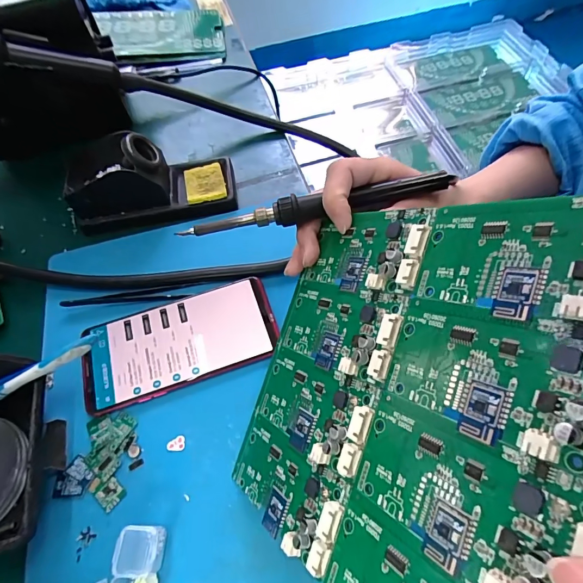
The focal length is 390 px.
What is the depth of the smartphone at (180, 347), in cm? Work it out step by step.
Edges: (82, 376), (273, 314)
Real span across the line of sight ~ 16.2 cm
Span in pixels = sqrt((273 - 82)**2 + (376 - 314)**2) = 201 px
Distance = focal length * real span / span in pixels = 390 * 16.2 / 201 = 31.4 cm
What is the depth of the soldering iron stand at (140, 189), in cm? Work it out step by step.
Edges: (63, 192), (233, 166)
Real span across the line of sight ~ 16.6 cm
Span in pixels = sqrt((233 - 63)**2 + (192 - 166)**2) = 172 px
Distance = focal length * real span / span in pixels = 390 * 16.6 / 172 = 37.6 cm
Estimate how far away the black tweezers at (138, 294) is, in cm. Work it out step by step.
Edges: (62, 306), (188, 294)
Real span across the line of sight ~ 10.9 cm
Span in pixels = sqrt((188 - 62)**2 + (306 - 294)**2) = 127 px
Distance = focal length * real span / span in pixels = 390 * 10.9 / 127 = 33.5 cm
